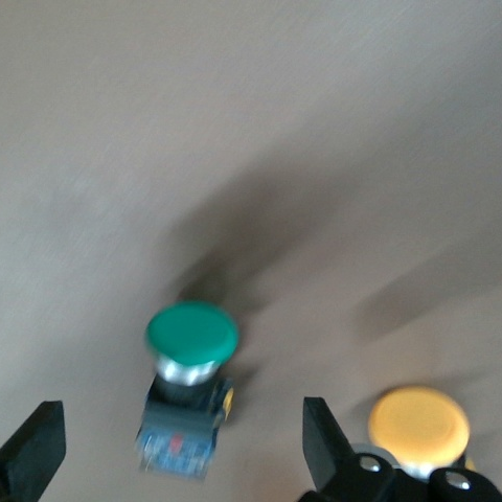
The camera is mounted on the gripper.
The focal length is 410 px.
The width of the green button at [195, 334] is 3.8 centimeters.
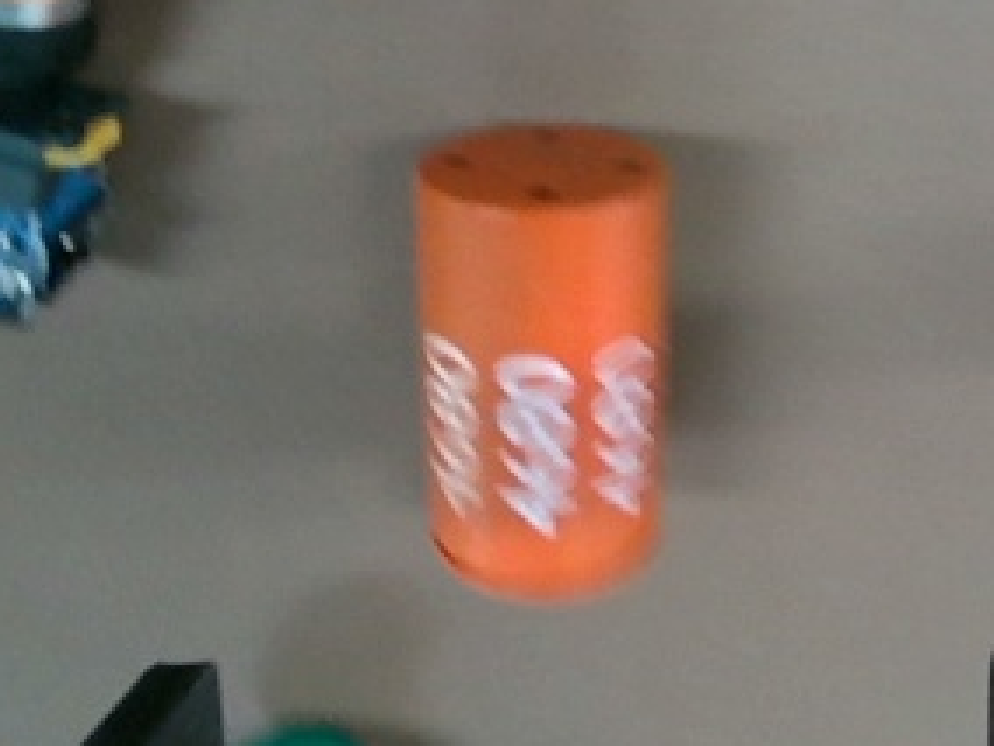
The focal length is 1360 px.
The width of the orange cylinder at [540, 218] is 4.4 centimeters.
